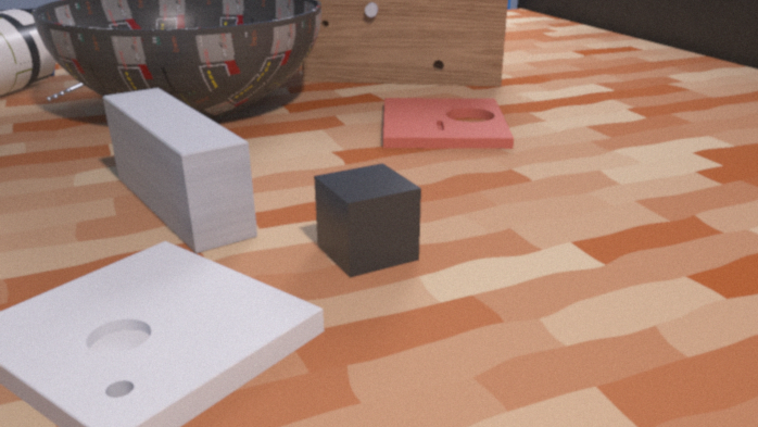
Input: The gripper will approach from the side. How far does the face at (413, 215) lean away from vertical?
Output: 0 degrees
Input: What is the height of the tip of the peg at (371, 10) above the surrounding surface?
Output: 0.008 m
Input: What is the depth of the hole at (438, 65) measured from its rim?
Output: 0.012 m
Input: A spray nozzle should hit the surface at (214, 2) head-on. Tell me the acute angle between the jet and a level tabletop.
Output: 11 degrees
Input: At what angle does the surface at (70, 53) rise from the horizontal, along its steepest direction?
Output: 75 degrees
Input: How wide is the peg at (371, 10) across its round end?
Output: 0.011 m
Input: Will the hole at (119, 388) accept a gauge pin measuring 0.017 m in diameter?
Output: no
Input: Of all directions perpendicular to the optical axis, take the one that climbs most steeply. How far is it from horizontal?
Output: 66 degrees
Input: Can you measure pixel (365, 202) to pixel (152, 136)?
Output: 0.126 m
